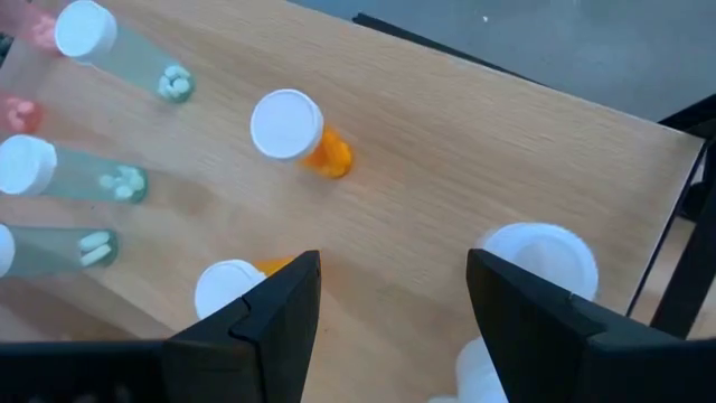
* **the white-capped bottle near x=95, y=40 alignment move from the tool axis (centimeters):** 12.6 left, 6.6 up
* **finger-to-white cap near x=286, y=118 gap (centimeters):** 6.5
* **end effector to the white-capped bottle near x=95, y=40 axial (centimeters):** 7.2
